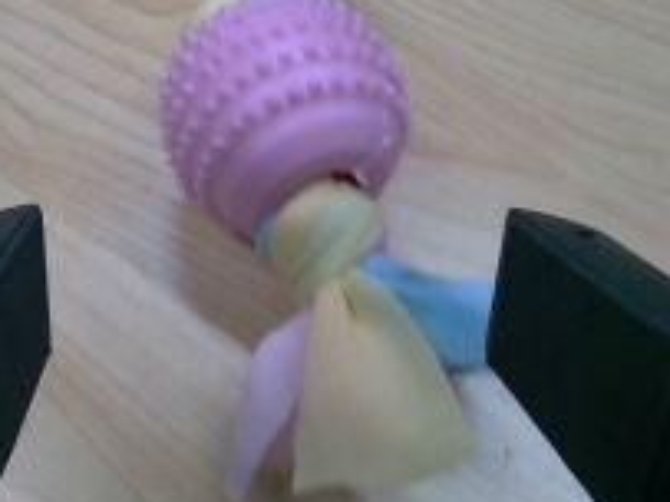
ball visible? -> yep
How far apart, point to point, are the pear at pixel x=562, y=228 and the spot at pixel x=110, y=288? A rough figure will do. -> I don't see a pear.
